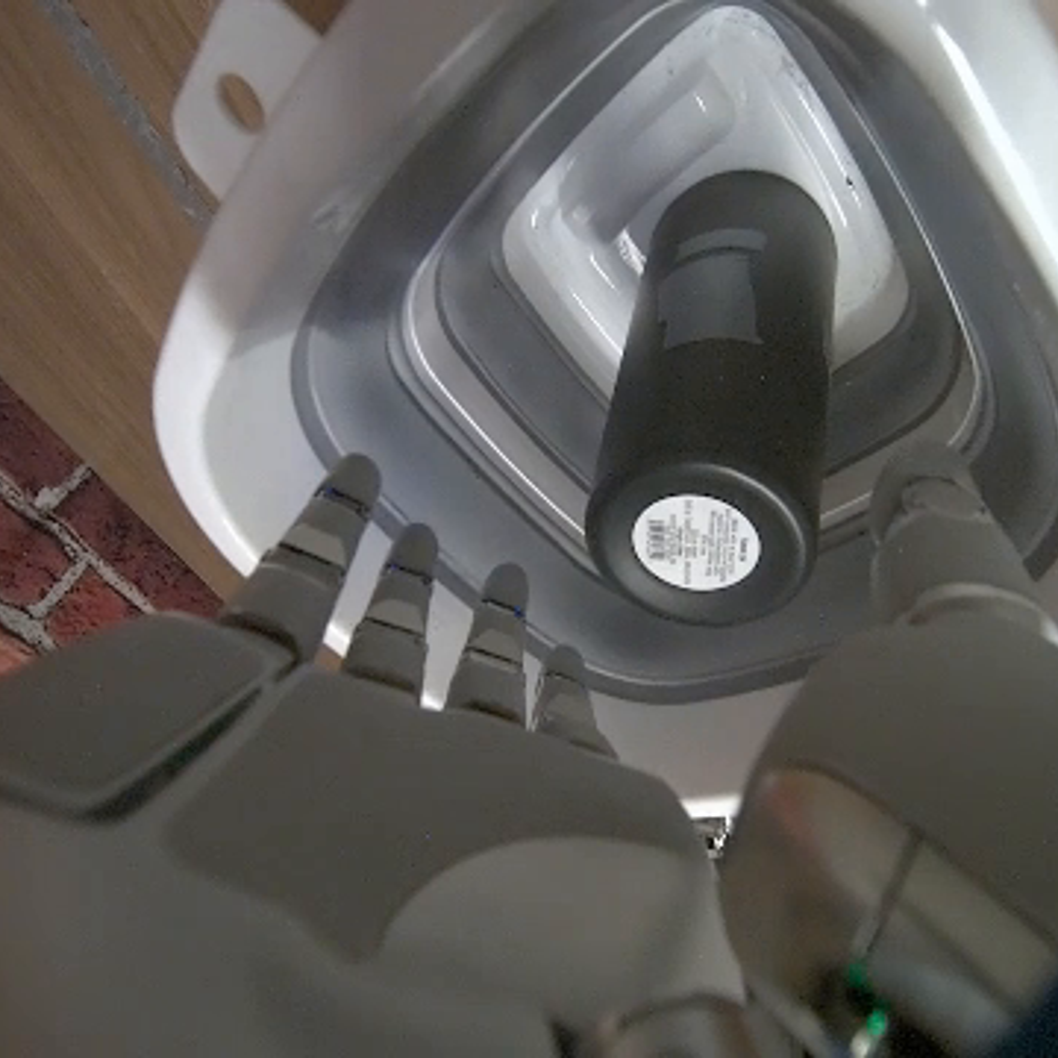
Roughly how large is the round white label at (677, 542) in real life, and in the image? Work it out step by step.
True span ≈ 3.7 cm
Endpoints: (633, 542), (759, 542)
Apparent span = 759 - 633 = 126 px
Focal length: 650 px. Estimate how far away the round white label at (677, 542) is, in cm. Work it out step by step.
Distance from the camera = focal length × true span / apparent span = 650 × 3.7 / 126 = 19.1 cm
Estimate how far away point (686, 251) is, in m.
0.247
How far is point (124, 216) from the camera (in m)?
0.371
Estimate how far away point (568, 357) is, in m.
0.329
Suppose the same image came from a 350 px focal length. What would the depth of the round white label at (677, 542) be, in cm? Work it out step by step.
Distance from the camera = focal length × true span / apparent span = 350 × 3.7 / 126 = 10.3 cm
